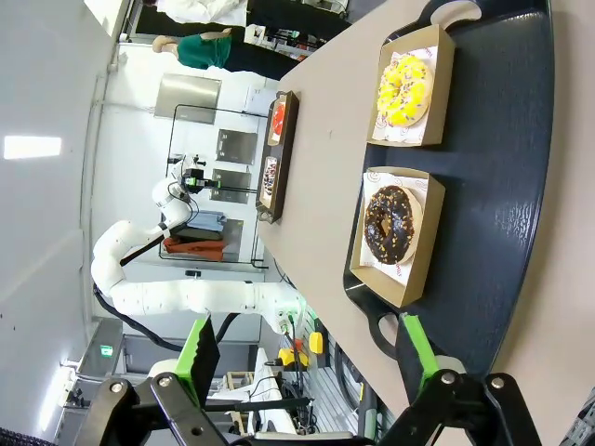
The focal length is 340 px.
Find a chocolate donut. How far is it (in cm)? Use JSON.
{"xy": [393, 213], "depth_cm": 36.9}
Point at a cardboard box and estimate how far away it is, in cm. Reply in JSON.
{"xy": [395, 293], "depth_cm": 36.3}
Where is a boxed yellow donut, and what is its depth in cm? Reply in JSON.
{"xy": [407, 116], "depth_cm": 36.0}
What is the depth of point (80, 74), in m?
2.569
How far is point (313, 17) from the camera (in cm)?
208.1
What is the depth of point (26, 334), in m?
2.102
